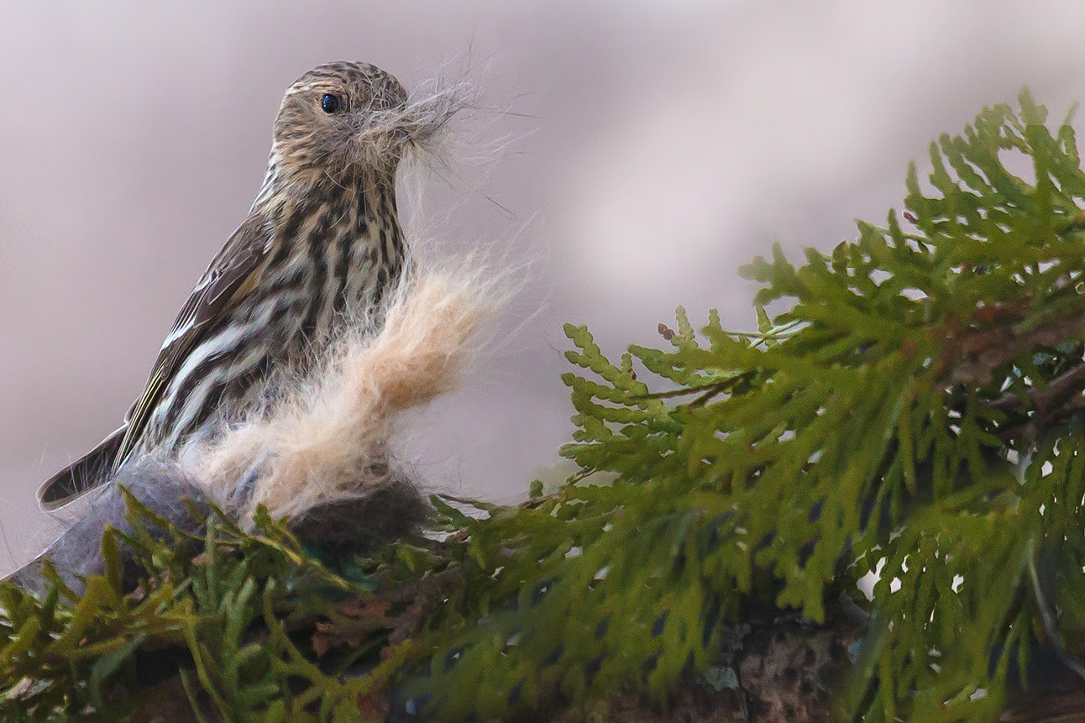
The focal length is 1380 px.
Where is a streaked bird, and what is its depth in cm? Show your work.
Pixel: (280, 264)
Edge pixels: (55, 506), (406, 91)
Size in pixels = √((406 − 55)² + (506 − 91)²) = 544 px
Physical size ≈ 12.6 cm
Depth = focal length × physical size ÷ size in pixels = 1380 × 12.6 ÷ 544 = 32.0 cm
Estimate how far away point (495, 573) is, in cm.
25.0
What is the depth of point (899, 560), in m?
0.23
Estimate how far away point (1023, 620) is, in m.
0.23
